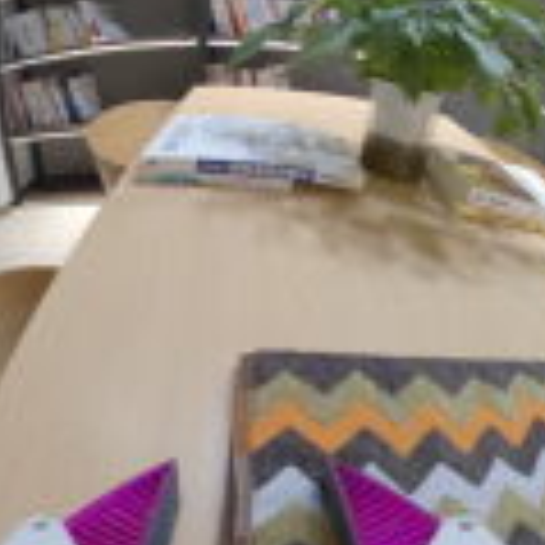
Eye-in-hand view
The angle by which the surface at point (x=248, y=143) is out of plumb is 89°.
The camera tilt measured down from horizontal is 37°.
